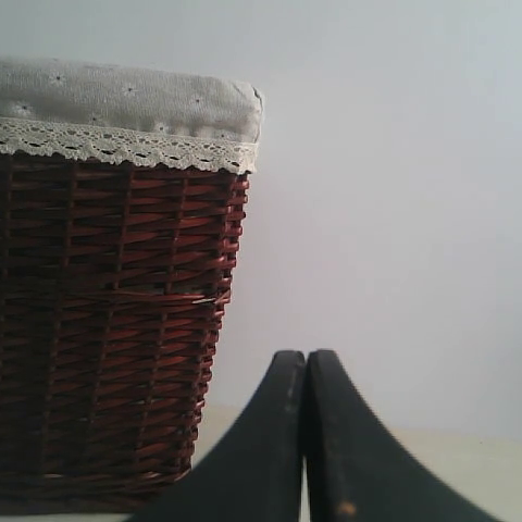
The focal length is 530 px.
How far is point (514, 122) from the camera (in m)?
0.639
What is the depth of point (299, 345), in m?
0.688
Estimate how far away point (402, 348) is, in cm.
69.5
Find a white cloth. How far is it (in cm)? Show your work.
Location: (41, 108)
Edges: (102, 160), (111, 66)
Apparent size = √((111 − 102)² + (160 − 66)²) = 94 px
True size ≈ 6.7 cm
Depth = focal length × true size ÷ apparent size = 530 × 6.7 ÷ 94 = 37.8 cm
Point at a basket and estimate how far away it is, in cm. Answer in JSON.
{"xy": [95, 263], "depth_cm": 41.6}
